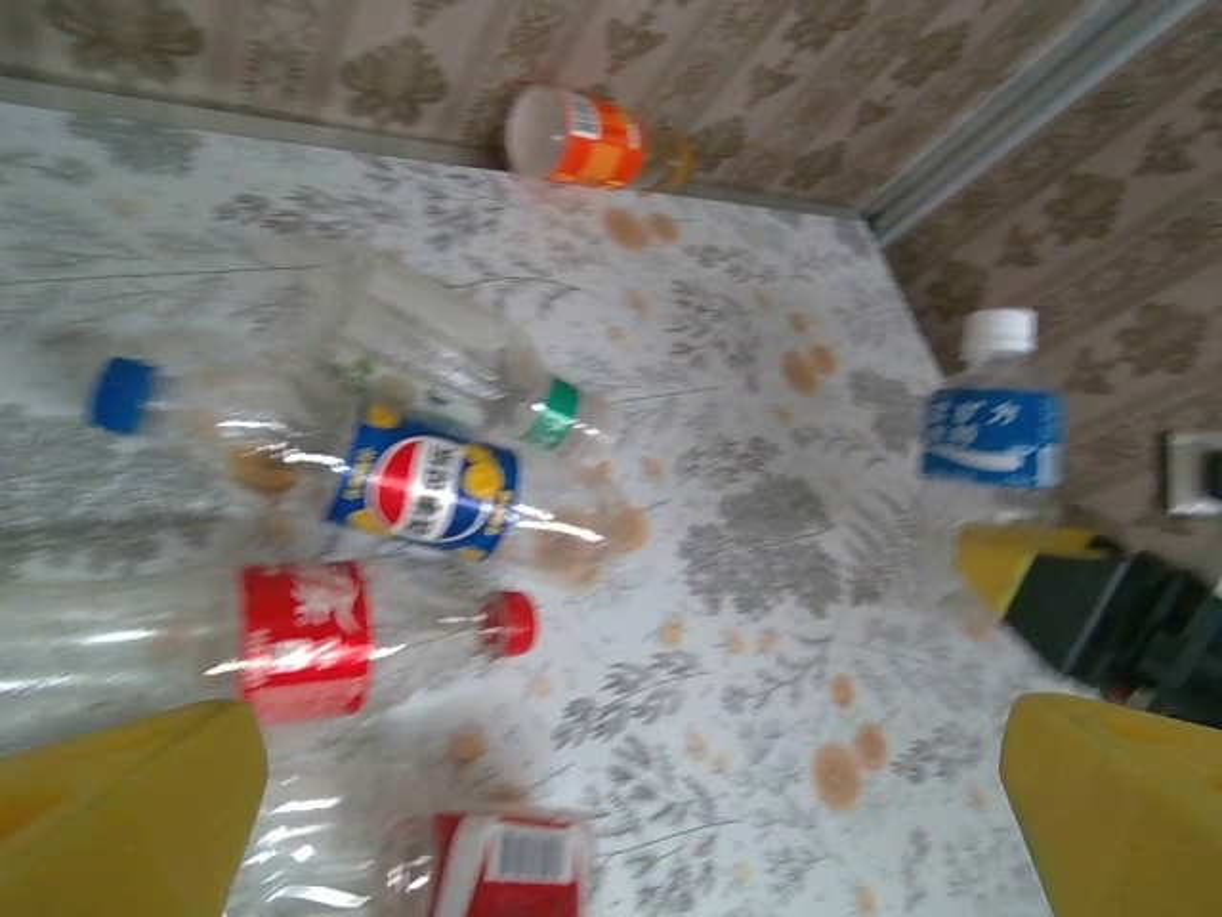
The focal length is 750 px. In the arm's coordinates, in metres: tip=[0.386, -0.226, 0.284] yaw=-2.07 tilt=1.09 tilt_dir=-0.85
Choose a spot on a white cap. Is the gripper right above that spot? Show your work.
White cap: pixel (990, 329)
Spot straight below the gripper: (262, 848)
Offset right in the picture ~ 0.257 m
Offset up in the picture ~ 0.224 m
Picture right, in the arm's axes = (cos(yaw), sin(yaw)) = (cos(-2.07), sin(-2.07)) = (-0.479, -0.878)
Picture up, in the arm's axes = (-sin(yaw), cos(yaw)) = (0.878, -0.479)
Move = offset right * picture right + offset up * picture up = 0.257 * (-0.479, -0.878) + 0.224 * (0.878, -0.479) = (0.074, -0.333) m
New position = tip + move = (0.386, -0.226) + (0.074, -0.333) = (0.460, -0.559) m
Length of the move = sqrt(0.074**2 + (-0.333)**2) = 0.341 m
Lined up (within 0.02 m)? 0.341 >= 0.02, so no
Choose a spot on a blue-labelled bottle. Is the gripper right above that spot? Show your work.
Blue-labelled bottle: pixel (995, 419)
Spot straight below the gripper: (262, 848)
Offset right in the picture ~ 0.256 m
Offset up in the picture ~ 0.176 m
Picture right, in the arm's axes = (cos(yaw), sin(yaw)) = (cos(-2.07), sin(-2.07)) = (-0.479, -0.878)
Picture up, in the arm's axes = (-sin(yaw), cos(yaw)) = (0.878, -0.479)
Move = offset right * picture right + offset up * picture up = 0.256 * (-0.479, -0.878) + 0.176 * (0.878, -0.479) = (0.032, -0.309) m
New position = tip + move = (0.386, -0.226) + (0.032, -0.309) = (0.418, -0.535) m
Length of the move = sqrt(0.032**2 + (-0.309)**2) = 0.311 m
Lined up (within 0.02 m)? 0.311 >= 0.02, so no
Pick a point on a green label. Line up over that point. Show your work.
Green label: pixel (558, 411)
Spot straight below the gripper: (262, 848)
Offset right in the picture ~ 0.094 m
Offset up in the picture ~ 0.205 m
Picture right, in the arm's axes = (cos(yaw), sin(yaw)) = (cos(-2.07), sin(-2.07)) = (-0.479, -0.878)
Picture up, in the arm's axes = (-sin(yaw), cos(yaw)) = (0.878, -0.479)
Move = offset right * picture right + offset up * picture up = 0.094 * (-0.479, -0.878) + 0.205 * (0.878, -0.479) = (0.135, -0.181) m
New position = tip + move = (0.386, -0.226) + (0.135, -0.181) = (0.521, -0.407) m
Length of the move = sqrt(0.135**2 + (-0.181)**2) = 0.226 m
Lined up to begin with (within 0.02 m)? 0.226 >= 0.02, so no
